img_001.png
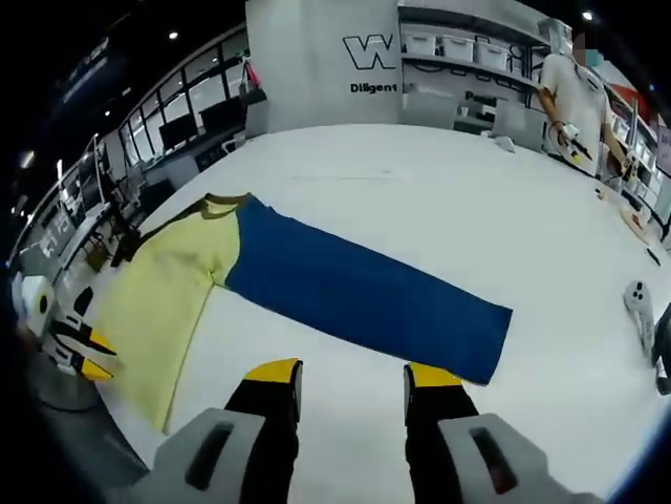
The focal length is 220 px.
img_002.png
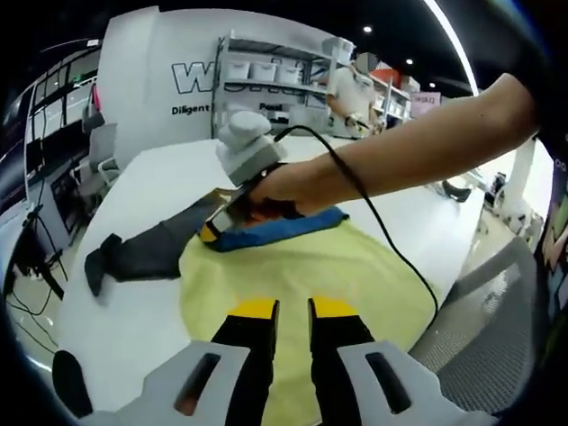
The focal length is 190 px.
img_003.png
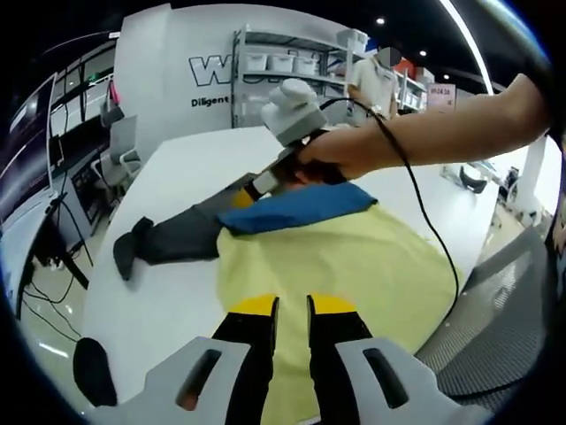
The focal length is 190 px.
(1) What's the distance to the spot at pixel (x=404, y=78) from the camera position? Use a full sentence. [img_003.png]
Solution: The camera sees the spot at pixel (x=404, y=78) at a depth of 238.7 cm.
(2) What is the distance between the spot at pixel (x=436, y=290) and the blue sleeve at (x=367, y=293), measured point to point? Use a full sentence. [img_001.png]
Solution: The distance separating the spot at pixel (x=436, y=290) and the blue sleeve at (x=367, y=293) is roughly 7.3 cm.
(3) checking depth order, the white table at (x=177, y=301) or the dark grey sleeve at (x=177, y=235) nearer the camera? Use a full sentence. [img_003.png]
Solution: Of the white table at (x=177, y=301) and the dark grey sleeve at (x=177, y=235), the lower depth value goes to the white table.
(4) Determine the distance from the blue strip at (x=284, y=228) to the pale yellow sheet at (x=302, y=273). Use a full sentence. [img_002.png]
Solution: Taking depth into account, the blue strip at (x=284, y=228) and the pale yellow sheet at (x=302, y=273) are 10.2 cm apart.
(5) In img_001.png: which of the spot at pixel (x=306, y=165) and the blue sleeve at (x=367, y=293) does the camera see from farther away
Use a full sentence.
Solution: Measured from the camera, the farther of the spot at pixel (x=306, y=165) and the blue sleeve at (x=367, y=293) is the spot at pixel (x=306, y=165).
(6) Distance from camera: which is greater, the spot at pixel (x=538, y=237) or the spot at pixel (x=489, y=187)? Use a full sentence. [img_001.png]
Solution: Of the pair the spot at pixel (x=538, y=237) and the spot at pixel (x=489, y=187), the one farther out is the spot at pixel (x=489, y=187).
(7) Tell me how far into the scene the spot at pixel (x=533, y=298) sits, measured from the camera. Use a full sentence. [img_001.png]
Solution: The range from the camera to the spot at pixel (x=533, y=298) is 19.0 cm.
